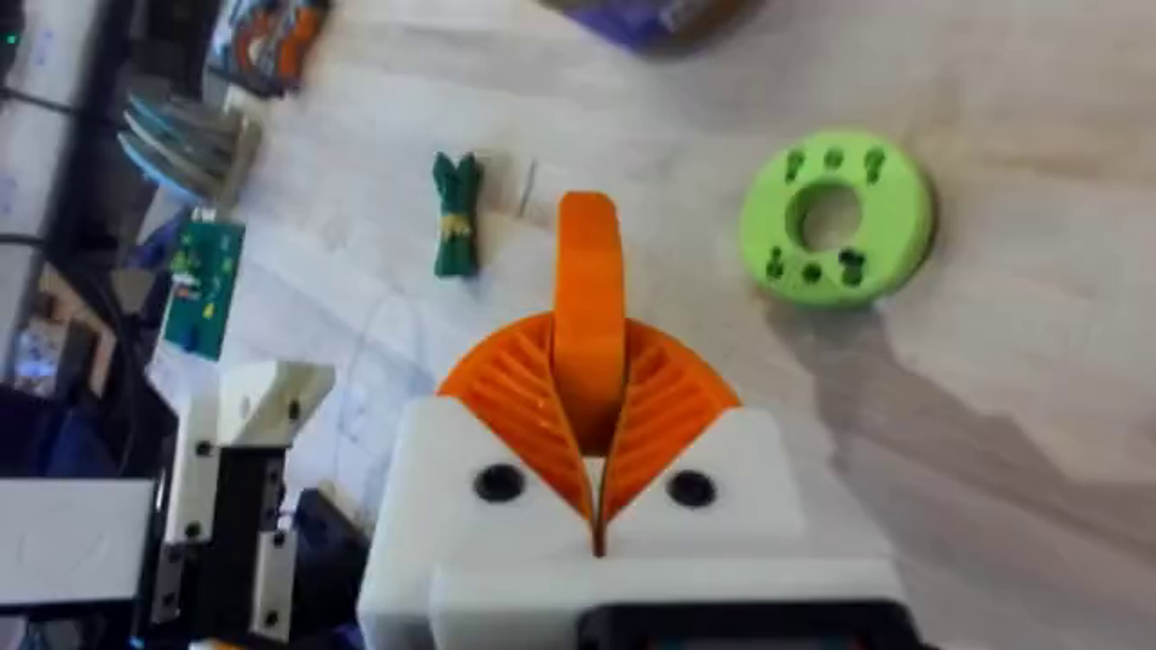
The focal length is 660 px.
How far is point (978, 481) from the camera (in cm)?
28.0
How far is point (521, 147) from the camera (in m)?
0.489
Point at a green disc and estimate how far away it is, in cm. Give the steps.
Position in the image: (840, 277)
Edge pixels: (741, 219), (932, 219)
Apparent size = 932 - 741 = 191 px
Actual size ~ 8.9 cm
Distance from the camera = focal length * actual size / apparent size = 660 * 8.9 / 191 = 30.8 cm
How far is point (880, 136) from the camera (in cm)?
32.7
